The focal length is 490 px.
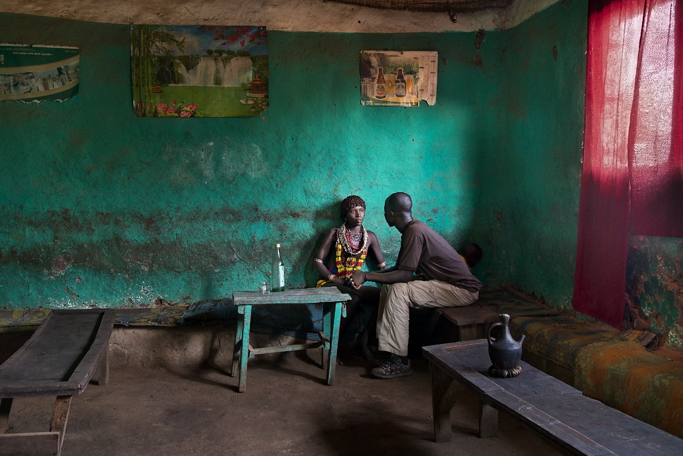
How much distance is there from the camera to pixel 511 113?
436 centimetres

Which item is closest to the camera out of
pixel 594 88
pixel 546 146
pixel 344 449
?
pixel 344 449

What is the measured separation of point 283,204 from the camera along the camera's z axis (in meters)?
4.34

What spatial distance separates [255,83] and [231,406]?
2614 mm

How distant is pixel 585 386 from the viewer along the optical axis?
280 centimetres

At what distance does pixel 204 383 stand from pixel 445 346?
6.17 ft

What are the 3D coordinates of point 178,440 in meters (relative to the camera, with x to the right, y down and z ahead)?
(-0.92, 1.20, 2.74)

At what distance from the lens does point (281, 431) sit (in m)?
2.85

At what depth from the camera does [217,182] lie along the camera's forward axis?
424 centimetres

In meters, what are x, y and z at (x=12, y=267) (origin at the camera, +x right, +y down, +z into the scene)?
(-2.73, 0.33, 4.03)

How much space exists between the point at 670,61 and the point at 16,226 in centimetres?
477

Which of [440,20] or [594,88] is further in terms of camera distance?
[440,20]

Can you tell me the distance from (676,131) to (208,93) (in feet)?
11.0

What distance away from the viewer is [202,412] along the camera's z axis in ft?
10.2

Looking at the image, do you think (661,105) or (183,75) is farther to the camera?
(183,75)

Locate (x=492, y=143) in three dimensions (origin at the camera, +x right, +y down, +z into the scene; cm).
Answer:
(140, -78, 454)

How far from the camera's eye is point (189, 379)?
12.1 ft

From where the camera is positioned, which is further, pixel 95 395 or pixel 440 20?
pixel 440 20

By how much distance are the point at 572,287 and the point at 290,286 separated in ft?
7.56

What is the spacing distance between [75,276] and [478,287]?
3.36m

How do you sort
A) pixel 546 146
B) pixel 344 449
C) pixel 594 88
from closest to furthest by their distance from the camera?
pixel 344 449, pixel 594 88, pixel 546 146

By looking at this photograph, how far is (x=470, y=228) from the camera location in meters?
4.57

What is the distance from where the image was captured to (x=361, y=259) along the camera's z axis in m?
4.25
